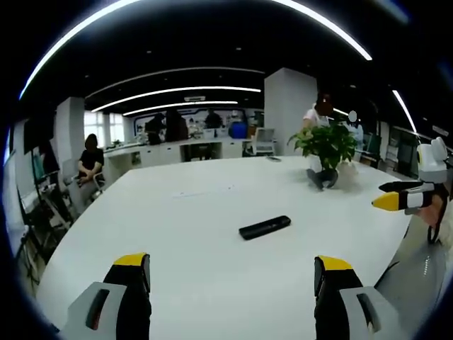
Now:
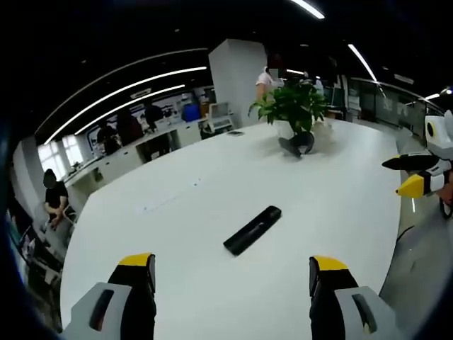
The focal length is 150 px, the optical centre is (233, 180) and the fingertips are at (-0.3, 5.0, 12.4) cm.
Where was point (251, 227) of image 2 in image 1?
[264, 225]
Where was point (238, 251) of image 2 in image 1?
[249, 237]
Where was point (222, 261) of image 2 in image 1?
[233, 243]
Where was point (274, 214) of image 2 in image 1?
[284, 222]
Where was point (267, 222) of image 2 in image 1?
[278, 225]
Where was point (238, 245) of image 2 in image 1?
[250, 234]
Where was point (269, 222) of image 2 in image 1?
[279, 225]
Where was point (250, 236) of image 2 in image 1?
[261, 230]
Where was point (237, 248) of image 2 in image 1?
[248, 236]
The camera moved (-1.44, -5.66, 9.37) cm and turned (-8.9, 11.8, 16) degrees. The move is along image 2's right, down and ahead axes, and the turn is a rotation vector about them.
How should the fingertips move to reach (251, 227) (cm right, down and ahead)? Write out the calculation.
Same point in image 1: (264, 225)
Lens distortion: small
With the camera's turn undone = (264, 225) rotated by (8.9, -11.8, -16) degrees = (240, 194)
Disparity in y = 194 - 227 = -33 px
Pixels from centre = 194 - 180 = 14 px
Depth = (focal length × move down - pixels from centre × move ahead) / disparity = (150 × (-5.66) - 14 × 9.37) / (-33) = (-849 - 131.18) / (-33) = -980.18 / (-33) = 29.7 cm
Right of the camera ≈ 3.8 cm
Down from the camera ≈ 9.7 cm
Offset = (right, down, depth) - fingertips = (3.8, 9.7, 29.7) - (-0.3, 5.0, 12.4) = (4.1, 4.7, 17.3) cm
If I closed now, would that point be between the fingertips? no
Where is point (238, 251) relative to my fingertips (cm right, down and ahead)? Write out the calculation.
Same point in image 1: (249, 237)
Lens distortion: small
With the camera's turn undone = (249, 237) rotated by (8.9, -11.8, -16) degrees = (230, 209)
Disparity in y = 209 - 251 = -42 px
Pixels from centre = 209 - 180 = 29 px
Depth = (focal length × move down - pixels from centre × move ahead) / disparity = (150 × (-5.66) - 29 × 9.37) / (-42) = (-849 - 271.73) / (-42) = -1120.73 / (-42) = 26.7 cm
Right of the camera ≈ 1.0 cm
Down from the camera ≈ 13.6 cm
Offset = (right, down, depth) - fingertips = (1.0, 13.6, 26.7) - (-0.3, 5.0, 12.4) = (1.3, 8.6, 14.3) cm
If I closed now, would that point be between the fingertips? no
